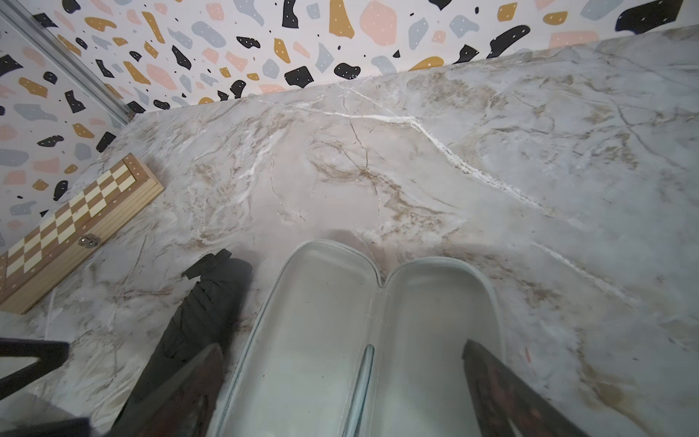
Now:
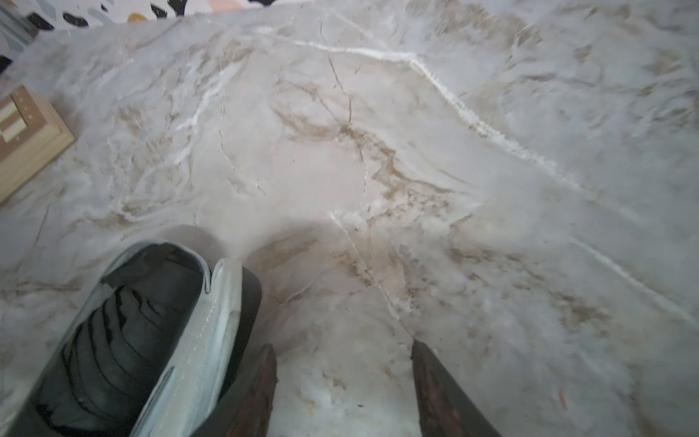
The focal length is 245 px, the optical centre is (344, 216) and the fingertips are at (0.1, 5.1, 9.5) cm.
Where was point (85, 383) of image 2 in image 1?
[195, 333]
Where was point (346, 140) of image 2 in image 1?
[364, 180]
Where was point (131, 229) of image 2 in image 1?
[207, 250]
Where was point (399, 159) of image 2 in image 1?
[404, 192]
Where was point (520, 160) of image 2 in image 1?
[494, 188]
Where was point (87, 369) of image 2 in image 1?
[193, 329]
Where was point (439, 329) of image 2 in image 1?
[433, 309]
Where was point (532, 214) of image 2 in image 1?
[503, 226]
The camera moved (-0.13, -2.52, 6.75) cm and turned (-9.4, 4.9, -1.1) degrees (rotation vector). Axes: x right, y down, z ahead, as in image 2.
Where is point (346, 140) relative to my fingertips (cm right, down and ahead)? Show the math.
Same point in image 1: (364, 180)
Lens distortion: small
Corrected for the turn = (364, 180) rotated by (9.4, -4.9, 1.1) degrees = (344, 138)
Disparity in x = 344 - 346 = -2 px, too small to triangulate
Depth by eye: about 21.7 cm
Right of the camera: about 0.2 cm
Down from the camera: about -6.3 cm
From the fingertips = (right, down, depth) - fingertips = (0.2, -6.3, 21.7) - (0.1, 5.1, 9.5) = (0.1, -11.4, 12.2) cm
Between the fingers? no
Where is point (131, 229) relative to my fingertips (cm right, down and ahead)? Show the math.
Same point in image 1: (207, 250)
Lens distortion: small
Corrected for the turn = (207, 250) rotated by (9.4, -4.9, 1.1) degrees = (179, 207)
Disparity in x = 179 - 131 = 48 px
Pixels from centre = 179 - 344 = -165 px
Depth = (focal length * move right - pixels from centre * move ahead) / disparity = (245 * (-0.13) - (-165) * 6.75) / 48 = (-31.85 - (-1113.75)) / 48 = 1081.9 / 48 = 22.5 cm
Right of the camera = (x - centre x) * depth / focal length = (131 - 344) * 22.5 / 245 = -19.6 cm
Down from the camera = (y - centre y) * depth / focal length = (229 - 216) * 22.5 / 245 = 1.2 cm
From the fingertips = (right, down, depth) - fingertips = (-19.6, 1.2, 22.5) - (0.1, 5.1, 9.5) = (-19.7, -3.9, 13.0) cm
Between the fingers? no
